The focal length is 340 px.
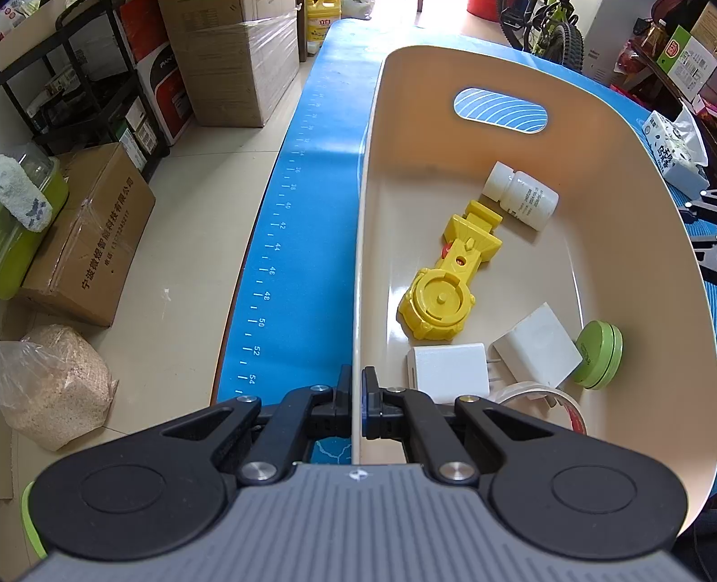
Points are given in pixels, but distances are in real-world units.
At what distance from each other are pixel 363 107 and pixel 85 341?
0.752 metres

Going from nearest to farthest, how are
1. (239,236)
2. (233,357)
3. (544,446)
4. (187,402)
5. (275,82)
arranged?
(544,446) → (233,357) → (187,402) → (239,236) → (275,82)

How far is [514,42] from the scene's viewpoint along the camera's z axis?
4.047 feet

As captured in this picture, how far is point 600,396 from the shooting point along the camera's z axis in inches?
7.92

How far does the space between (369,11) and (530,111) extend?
149.9 centimetres

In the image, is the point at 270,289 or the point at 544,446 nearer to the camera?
the point at 544,446

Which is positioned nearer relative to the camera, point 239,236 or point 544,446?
point 544,446

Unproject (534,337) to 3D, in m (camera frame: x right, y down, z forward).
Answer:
(0.114, 0.030, 0.196)

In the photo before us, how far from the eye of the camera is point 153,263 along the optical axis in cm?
73.5

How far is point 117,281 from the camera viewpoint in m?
0.670

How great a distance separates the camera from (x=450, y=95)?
213 mm

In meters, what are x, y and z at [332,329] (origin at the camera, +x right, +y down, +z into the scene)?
(-0.018, 0.026, 0.228)

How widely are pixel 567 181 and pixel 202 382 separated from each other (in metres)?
0.708

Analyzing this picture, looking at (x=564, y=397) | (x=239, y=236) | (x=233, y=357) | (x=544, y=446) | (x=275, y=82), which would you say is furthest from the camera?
(x=275, y=82)

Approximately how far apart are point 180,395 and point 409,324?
61.4cm

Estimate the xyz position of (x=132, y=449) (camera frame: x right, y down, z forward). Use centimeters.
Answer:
(-5.1, 3.6, 5.7)

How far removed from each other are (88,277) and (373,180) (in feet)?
2.219

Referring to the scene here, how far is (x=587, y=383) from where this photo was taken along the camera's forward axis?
18.7 cm

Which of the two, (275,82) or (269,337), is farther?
(275,82)

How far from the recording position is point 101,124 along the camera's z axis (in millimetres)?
567

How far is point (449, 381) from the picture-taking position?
0.601 feet

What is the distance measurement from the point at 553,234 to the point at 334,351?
0.705 feet

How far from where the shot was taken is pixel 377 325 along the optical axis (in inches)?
8.55
